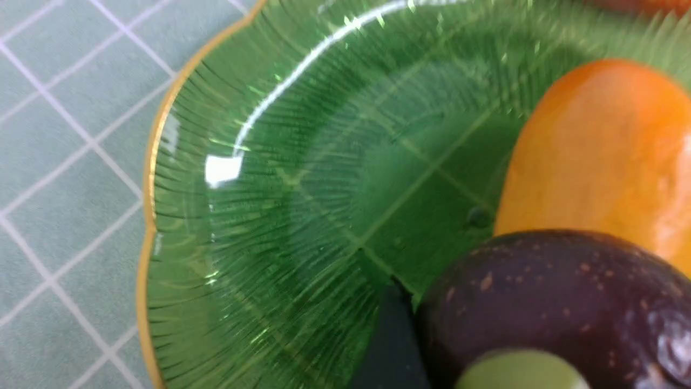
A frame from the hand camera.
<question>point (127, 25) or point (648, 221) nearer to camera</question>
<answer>Point (648, 221).</answer>
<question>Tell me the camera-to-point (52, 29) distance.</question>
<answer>270 mm.</answer>
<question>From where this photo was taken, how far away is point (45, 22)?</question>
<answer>272 mm.</answer>
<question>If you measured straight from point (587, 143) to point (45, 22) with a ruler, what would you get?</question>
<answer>284 mm.</answer>
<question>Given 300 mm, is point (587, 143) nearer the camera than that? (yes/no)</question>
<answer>Yes.</answer>
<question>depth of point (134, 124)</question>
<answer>243 mm.</answer>
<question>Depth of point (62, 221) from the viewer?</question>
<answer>224 mm.</answer>
